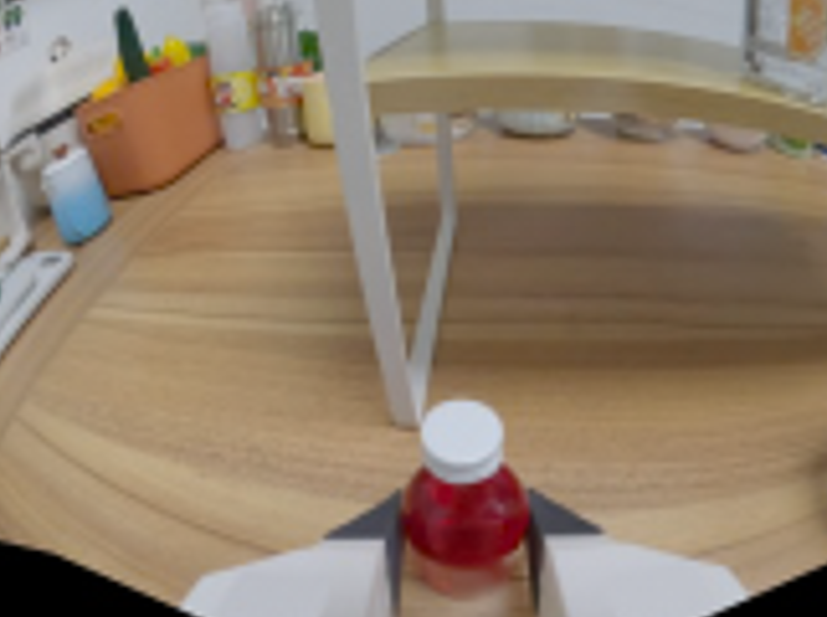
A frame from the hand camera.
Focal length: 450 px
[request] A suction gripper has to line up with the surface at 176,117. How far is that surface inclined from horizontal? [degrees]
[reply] approx. 82 degrees
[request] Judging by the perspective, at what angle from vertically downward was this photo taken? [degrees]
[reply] approx. 50 degrees
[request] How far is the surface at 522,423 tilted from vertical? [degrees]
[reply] approx. 90 degrees
